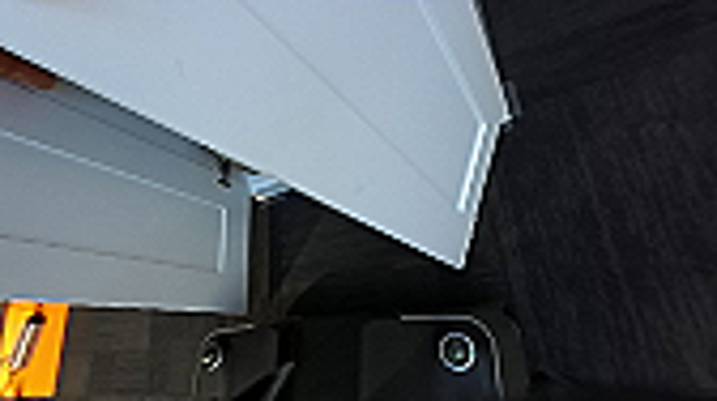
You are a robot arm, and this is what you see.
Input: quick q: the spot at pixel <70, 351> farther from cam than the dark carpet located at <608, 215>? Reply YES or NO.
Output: YES
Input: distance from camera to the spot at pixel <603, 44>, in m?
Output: About 0.851 meters
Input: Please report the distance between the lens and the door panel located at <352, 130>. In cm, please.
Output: About 41.5 centimeters
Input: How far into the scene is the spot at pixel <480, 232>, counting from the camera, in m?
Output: About 0.884 meters
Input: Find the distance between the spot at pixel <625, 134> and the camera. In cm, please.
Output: About 78.3 centimeters
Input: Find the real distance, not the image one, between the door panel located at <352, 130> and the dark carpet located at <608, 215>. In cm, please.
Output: About 64.3 centimeters
